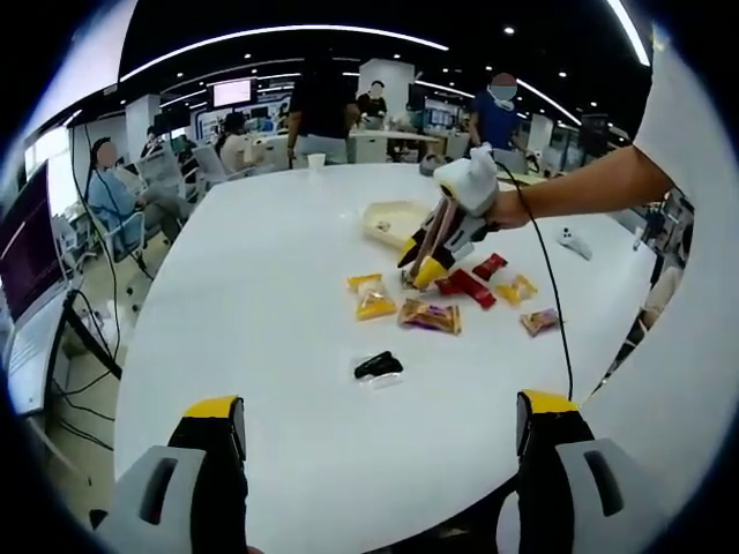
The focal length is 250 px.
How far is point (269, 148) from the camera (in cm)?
217.7
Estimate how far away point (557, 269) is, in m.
0.46
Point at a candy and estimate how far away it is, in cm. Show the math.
Location: (417, 314)
Endpoints: (400, 312), (460, 320)
Apparent size = sqrt((460 - 400)^2 + (320 - 312)^2) = 61 px
Physical size: about 8.1 cm
Depth = focal length * physical size / apparent size = 250 * 8.1 / 61 = 33.2 cm
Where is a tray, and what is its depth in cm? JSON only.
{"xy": [388, 222], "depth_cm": 54.4}
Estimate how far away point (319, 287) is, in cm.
36.4
